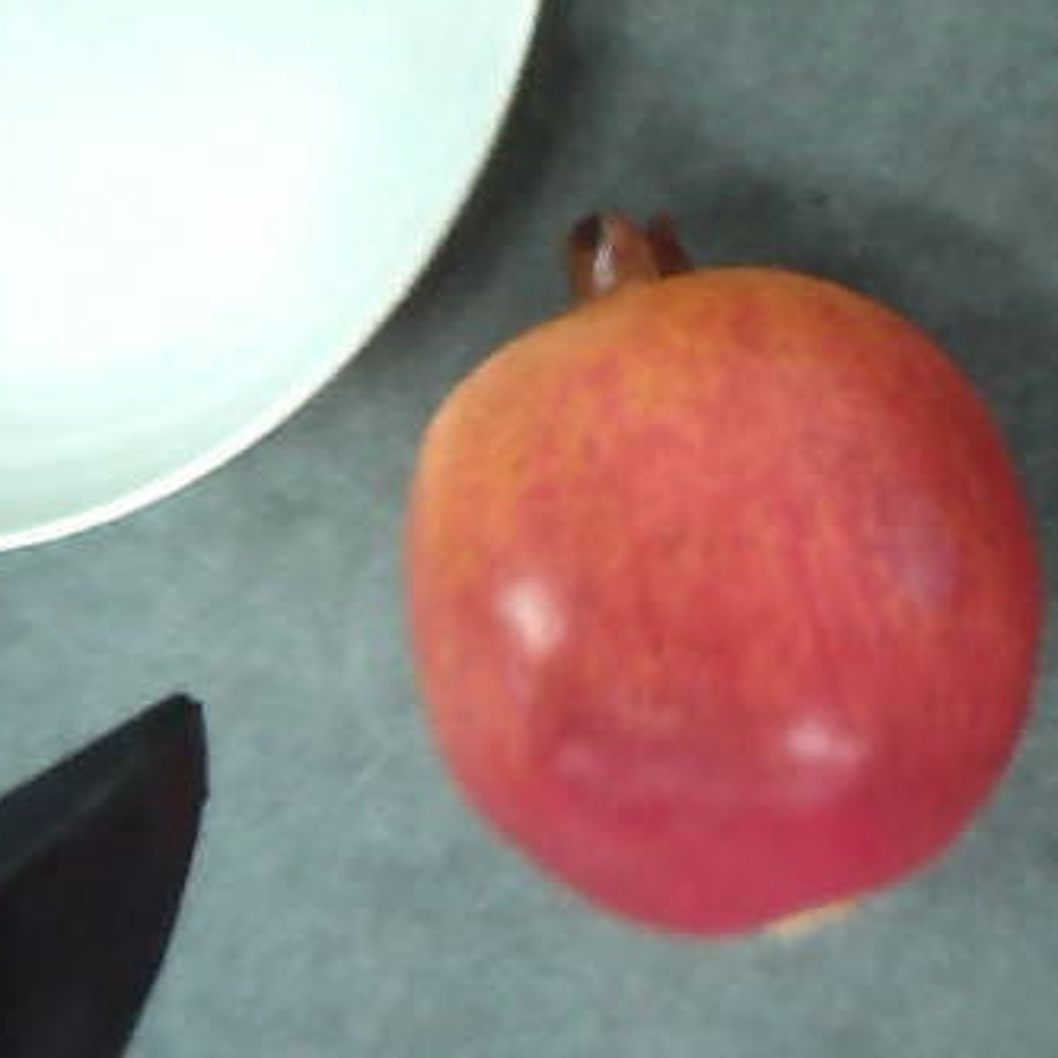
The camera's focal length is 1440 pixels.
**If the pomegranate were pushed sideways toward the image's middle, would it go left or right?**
Left

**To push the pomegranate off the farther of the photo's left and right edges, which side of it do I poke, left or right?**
Right

